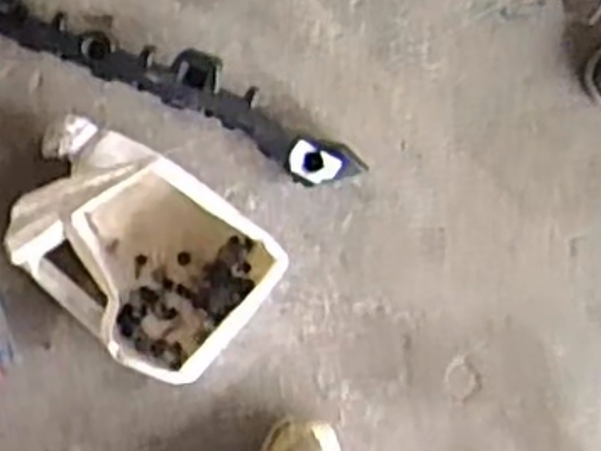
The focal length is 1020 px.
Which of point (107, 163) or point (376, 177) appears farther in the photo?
point (376, 177)

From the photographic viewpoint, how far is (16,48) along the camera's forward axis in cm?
120.7

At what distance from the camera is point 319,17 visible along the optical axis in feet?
4.177

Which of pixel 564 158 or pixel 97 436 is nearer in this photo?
pixel 97 436

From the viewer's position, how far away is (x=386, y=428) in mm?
1266

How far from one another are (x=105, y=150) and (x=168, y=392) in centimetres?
30.5

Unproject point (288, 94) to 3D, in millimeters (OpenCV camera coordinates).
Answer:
(-15, -163, 1262)

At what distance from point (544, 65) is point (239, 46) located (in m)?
0.394

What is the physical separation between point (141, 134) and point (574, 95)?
0.562 m

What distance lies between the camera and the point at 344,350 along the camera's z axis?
49.61 inches

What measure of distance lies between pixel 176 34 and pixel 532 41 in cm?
45.4

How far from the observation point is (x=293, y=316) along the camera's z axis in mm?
1247

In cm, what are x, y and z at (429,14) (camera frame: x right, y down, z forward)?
(16.1, -26.5, 128.5)

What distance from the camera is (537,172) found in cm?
132.1

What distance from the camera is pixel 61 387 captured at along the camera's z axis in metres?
1.193

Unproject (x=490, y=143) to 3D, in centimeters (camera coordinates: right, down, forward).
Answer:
(24.1, -10.5, 131.1)

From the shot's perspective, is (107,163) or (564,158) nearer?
(107,163)

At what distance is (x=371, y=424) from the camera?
4.136 feet

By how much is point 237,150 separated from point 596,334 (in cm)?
51.0

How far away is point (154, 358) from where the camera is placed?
1201mm

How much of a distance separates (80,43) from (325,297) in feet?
1.403
